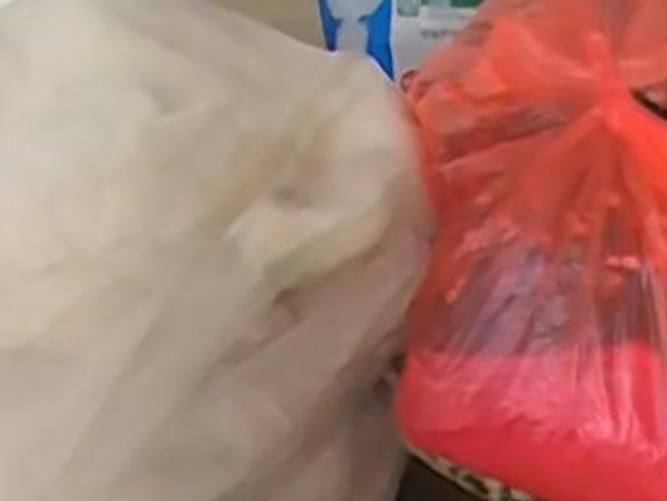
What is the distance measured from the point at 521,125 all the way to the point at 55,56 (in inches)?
11.59

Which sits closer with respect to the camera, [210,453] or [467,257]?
[210,453]

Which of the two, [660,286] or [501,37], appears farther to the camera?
[501,37]

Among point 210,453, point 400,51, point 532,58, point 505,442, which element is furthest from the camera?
point 400,51

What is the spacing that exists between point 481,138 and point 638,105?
10.1 cm

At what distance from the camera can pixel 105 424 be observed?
0.538 meters

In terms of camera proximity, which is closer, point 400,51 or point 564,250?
point 564,250

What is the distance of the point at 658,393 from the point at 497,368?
0.104 m

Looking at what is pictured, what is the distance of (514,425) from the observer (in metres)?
0.660

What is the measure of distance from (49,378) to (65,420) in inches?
1.05

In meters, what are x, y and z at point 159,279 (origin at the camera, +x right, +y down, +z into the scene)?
(-0.095, 0.016, 0.597)

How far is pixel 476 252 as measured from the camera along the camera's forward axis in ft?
2.193

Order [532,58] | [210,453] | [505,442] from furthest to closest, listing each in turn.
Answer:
1. [532,58]
2. [505,442]
3. [210,453]

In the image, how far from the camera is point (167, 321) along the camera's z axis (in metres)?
0.583

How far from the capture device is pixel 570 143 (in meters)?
0.692

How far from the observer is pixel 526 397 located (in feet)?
2.161

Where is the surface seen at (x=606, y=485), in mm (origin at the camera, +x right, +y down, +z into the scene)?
(167, 144, 663)

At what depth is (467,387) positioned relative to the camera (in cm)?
67.4

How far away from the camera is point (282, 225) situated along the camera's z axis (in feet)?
2.056

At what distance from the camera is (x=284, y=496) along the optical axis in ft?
2.423

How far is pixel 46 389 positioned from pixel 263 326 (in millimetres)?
126

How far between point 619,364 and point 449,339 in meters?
0.106

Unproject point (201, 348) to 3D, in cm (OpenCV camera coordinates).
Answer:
(-7.2, 5.4, 60.0)
